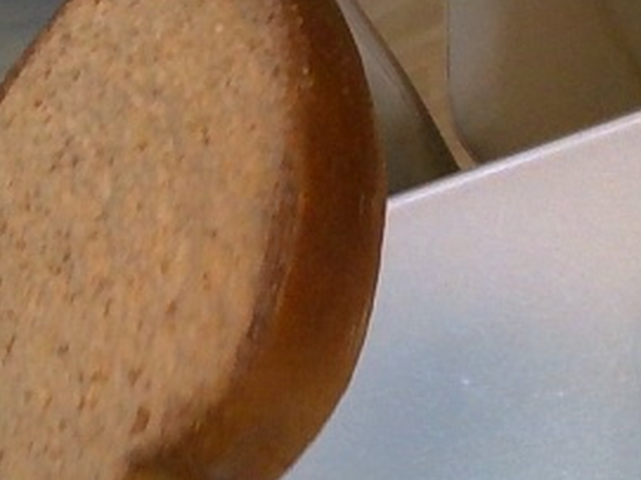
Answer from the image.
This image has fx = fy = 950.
Please report the distance between the lens and the bread at x=117, y=268. Measure in millimetres.

133 mm

Please report the distance between the lens and pixel x=327, y=396. Measure in millimetres.

112 mm

Please report the distance between the lens and pixel x=206, y=98. Measure in millimetres.

131 mm

